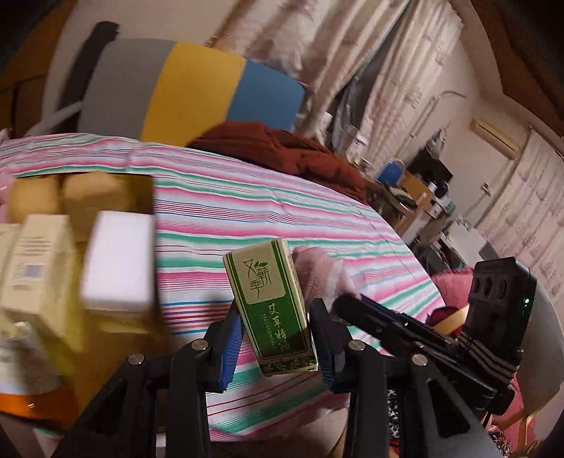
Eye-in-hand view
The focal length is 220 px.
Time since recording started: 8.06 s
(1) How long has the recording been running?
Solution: 8.06 seconds.
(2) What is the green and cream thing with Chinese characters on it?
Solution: A small carton.
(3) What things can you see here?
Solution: I can see a striped sheet, a small carton, a bin of packages, a robot arm, a gripper, a reddish-brown cloth, curtains and a wall-mounted air conditioner.
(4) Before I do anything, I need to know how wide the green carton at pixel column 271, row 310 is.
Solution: Around 0.03 m
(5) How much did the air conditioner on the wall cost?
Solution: The photo can't tell me what it cost.
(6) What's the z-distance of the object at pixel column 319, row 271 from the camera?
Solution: Around 0.15 m
